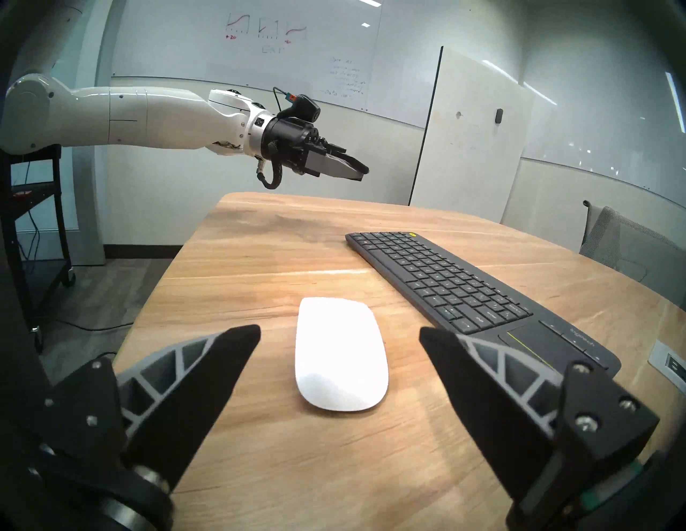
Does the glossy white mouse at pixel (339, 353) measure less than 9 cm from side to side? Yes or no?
yes
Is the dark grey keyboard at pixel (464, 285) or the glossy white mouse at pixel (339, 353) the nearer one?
glossy white mouse
